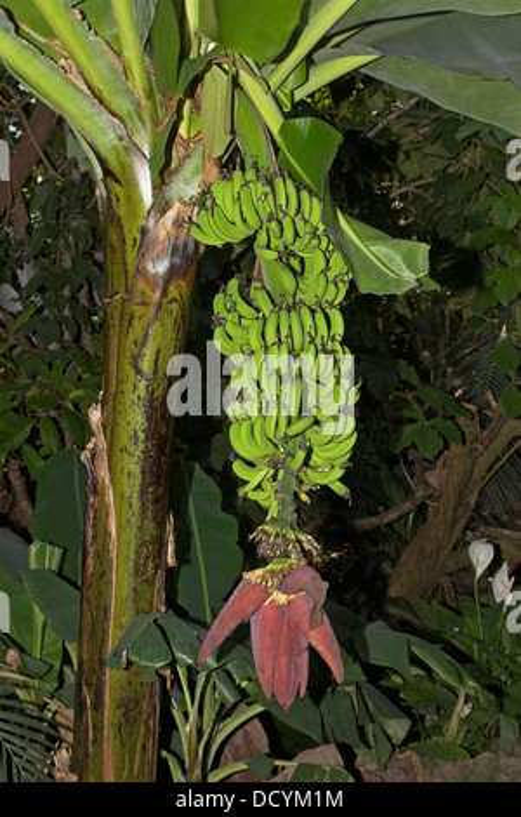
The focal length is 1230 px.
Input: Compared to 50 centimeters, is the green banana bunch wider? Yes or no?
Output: no
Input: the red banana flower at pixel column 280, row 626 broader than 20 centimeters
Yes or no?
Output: yes
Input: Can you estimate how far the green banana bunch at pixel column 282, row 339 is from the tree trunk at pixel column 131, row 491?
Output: ~64 centimeters
